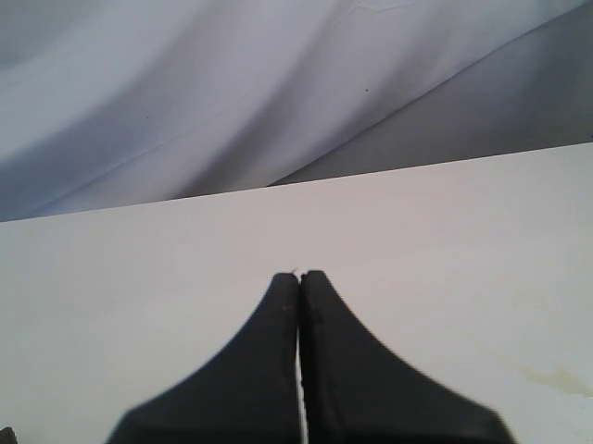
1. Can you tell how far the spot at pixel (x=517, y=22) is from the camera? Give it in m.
Its depth is about 0.853 metres.
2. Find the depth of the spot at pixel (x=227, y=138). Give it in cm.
About 92.0 centimetres from the camera.
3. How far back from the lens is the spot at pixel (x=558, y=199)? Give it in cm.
The depth is 52.0 centimetres.
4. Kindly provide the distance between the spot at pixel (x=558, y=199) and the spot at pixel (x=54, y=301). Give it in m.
~0.557 metres
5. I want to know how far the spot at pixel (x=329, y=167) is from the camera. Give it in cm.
About 100.5 centimetres.
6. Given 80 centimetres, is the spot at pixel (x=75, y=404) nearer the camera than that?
Yes
